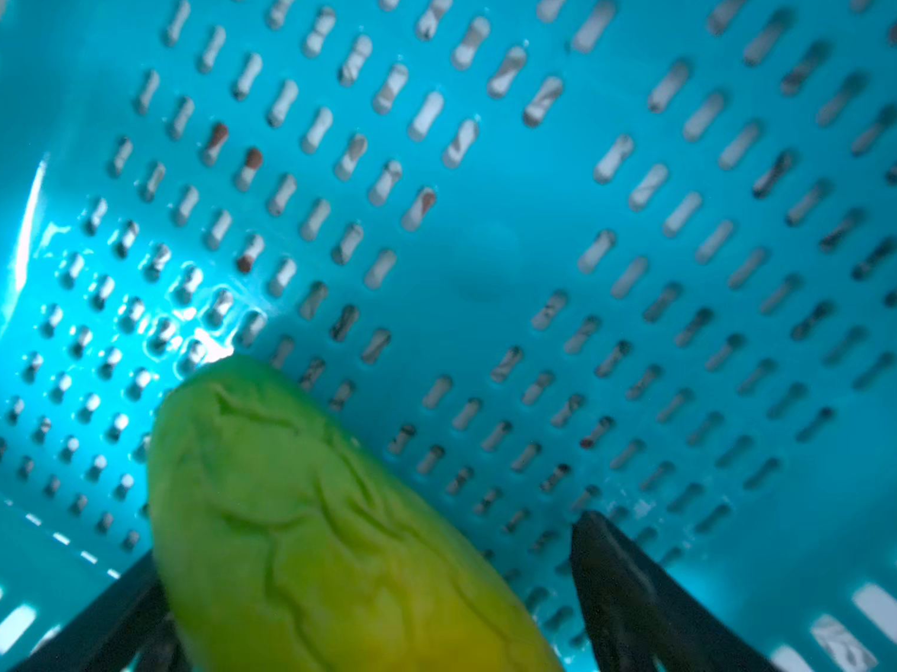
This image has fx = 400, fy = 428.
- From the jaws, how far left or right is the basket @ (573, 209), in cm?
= 4 to the right
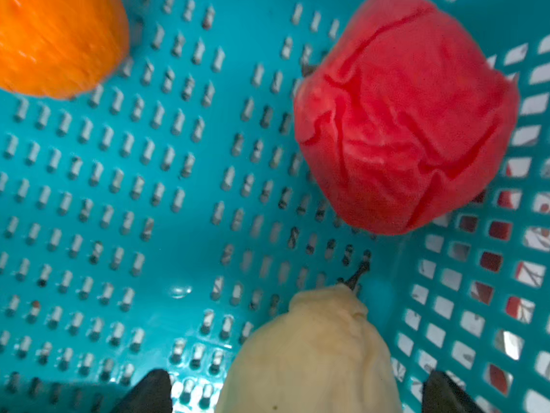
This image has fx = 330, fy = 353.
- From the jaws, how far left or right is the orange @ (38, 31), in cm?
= 8 to the left
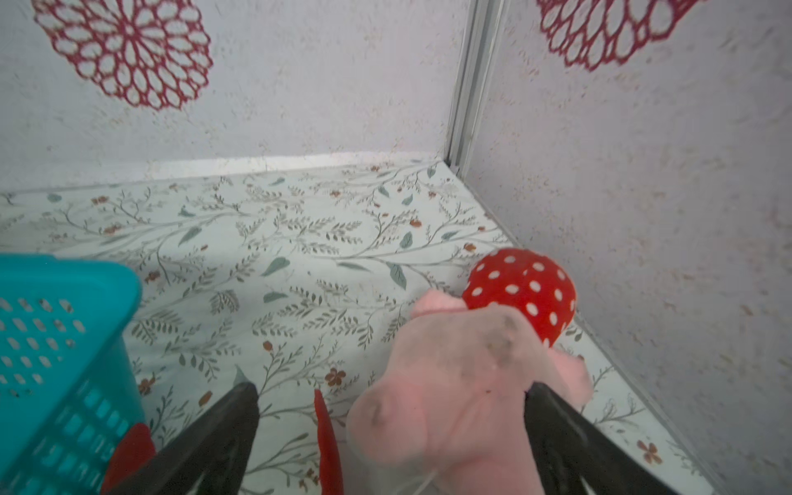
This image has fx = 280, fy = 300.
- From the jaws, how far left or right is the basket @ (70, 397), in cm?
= 12 to the left
